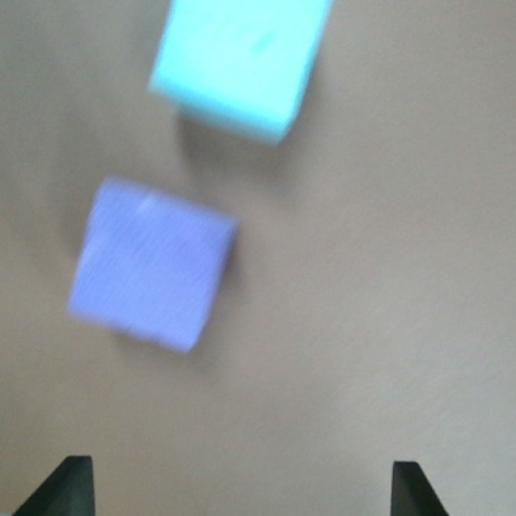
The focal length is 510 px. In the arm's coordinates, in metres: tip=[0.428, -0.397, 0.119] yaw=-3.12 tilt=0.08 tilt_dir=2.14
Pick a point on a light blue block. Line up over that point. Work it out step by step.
Light blue block: pixel (242, 51)
Spot straight below the gripper: (247, 368)
Error right in the image ≈ 0.003 m
Error up in the image ≈ 0.153 m
Image right, in the arm's axes = (cos(yaw), sin(yaw)) = (cos(-3.12), sin(-3.12)) = (-1.000, -0.022)
Image up, in the arm's axes = (-sin(yaw), cos(yaw)) = (0.022, -1.000)
Move = error right * image right + error up * image up = 0.003 * (-1.000, -0.022) + 0.153 * (0.022, -1.000) = (0.000, -0.153) m
New position = tip + move = (0.428, -0.397) + (0.000, -0.153) = (0.428, -0.550) m
Distance to move = sqrt(0.000^2 + (-0.153)^2) = 0.153 m
Already lined up (within 0.02 m)? 0.153 >= 0.02, so no
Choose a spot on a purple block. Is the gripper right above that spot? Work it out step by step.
Purple block: pixel (152, 261)
Spot straight below the gripper: (247, 368)
Error right in the image ≈ -0.039 m
Error up in the image ≈ 0.069 m
Image right, in the arm's axes = (cos(yaw), sin(yaw)) = (cos(-3.12), sin(-3.12)) = (-1.000, -0.022)
Image up, in the arm's axes = (-sin(yaw), cos(yaw)) = (0.022, -1.000)
Move = error right * image right + error up * image up = -0.039 * (-1.000, -0.022) + 0.069 * (0.022, -1.000) = (0.041, -0.068) m
New position = tip + move = (0.428, -0.397) + (0.041, -0.068) = (0.469, -0.465) m
Distance to move = sqrt(0.041^2 + (-0.068)^2) = 0.079 m
Lined up (within 0.02 m)? 0.079 >= 0.02, so no
